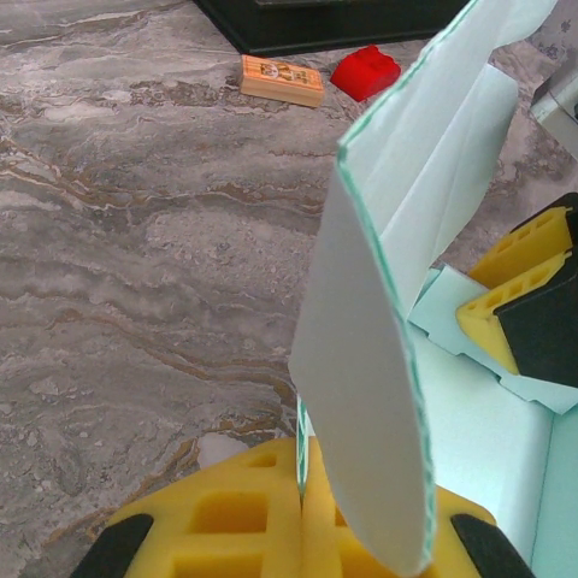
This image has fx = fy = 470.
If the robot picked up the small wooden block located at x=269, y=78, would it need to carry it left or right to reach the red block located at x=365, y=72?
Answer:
right
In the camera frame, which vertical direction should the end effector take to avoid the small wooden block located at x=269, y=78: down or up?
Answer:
down
